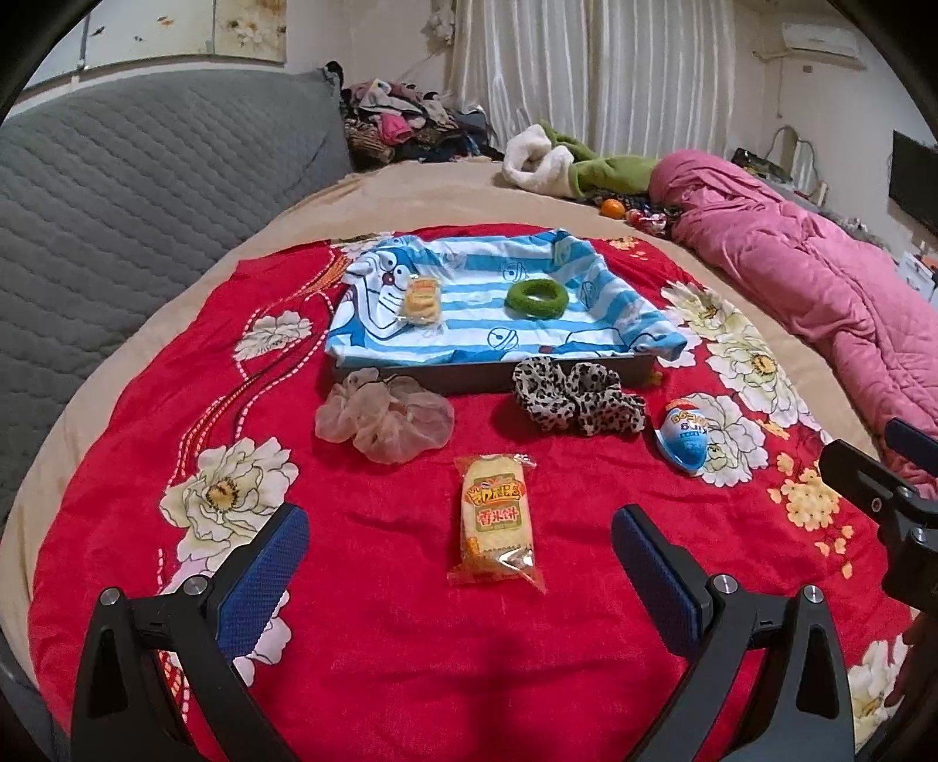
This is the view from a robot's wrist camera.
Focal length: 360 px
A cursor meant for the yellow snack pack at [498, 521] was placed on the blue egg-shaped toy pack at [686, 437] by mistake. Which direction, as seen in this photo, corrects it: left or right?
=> left
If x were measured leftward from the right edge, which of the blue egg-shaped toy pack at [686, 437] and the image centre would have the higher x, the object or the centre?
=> the centre
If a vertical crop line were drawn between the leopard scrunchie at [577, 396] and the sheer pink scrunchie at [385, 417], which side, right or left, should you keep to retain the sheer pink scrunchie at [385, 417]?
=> left
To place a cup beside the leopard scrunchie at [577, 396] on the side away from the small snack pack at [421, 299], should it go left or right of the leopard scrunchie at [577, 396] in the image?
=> right
